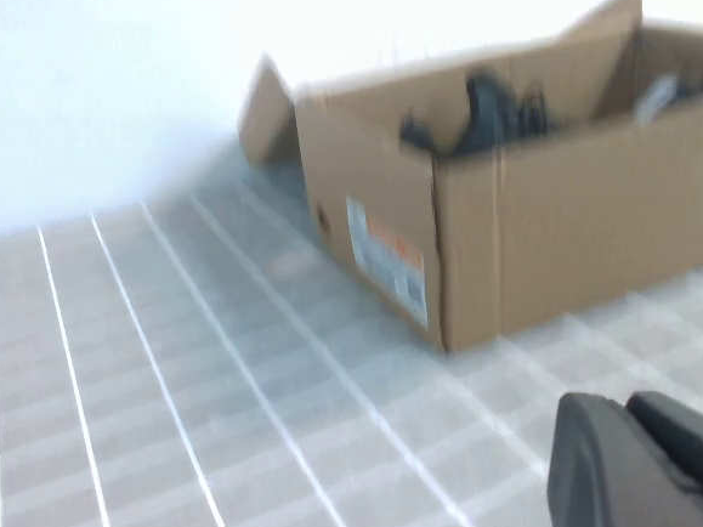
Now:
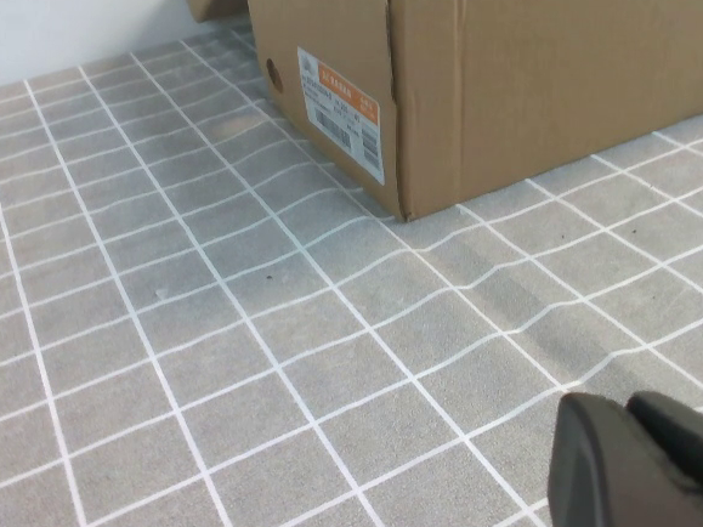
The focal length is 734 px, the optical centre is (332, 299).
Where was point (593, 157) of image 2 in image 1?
[630, 292]
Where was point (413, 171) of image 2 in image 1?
[453, 305]
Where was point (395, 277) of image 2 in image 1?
[436, 405]
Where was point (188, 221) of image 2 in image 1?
[240, 351]
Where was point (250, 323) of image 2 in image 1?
[295, 447]
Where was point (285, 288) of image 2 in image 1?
[330, 413]
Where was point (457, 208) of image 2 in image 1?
[496, 338]
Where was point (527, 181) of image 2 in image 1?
[565, 314]
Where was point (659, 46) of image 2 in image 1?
[685, 195]
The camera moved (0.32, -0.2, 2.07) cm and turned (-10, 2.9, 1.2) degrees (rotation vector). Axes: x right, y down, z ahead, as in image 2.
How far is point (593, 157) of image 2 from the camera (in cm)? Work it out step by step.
Same point in image 1: (630, 292)
Lens distortion: small
With the camera's turn undone = (630, 292) rotated by (10, -2.9, -1.2) degrees = (591, 158)
Parallax in x = 591 - 593 = -2 px, too small to triangulate
Estimated depth ≈ 44.8 cm
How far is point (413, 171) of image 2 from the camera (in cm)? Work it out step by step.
Same point in image 1: (453, 305)
Lens distortion: small
With the camera's turn undone = (453, 305) rotated by (10, -2.9, -1.2) degrees = (415, 174)
Parallax in y = 174 - 171 = 3 px, too small to triangulate
Estimated depth ≈ 39.5 cm
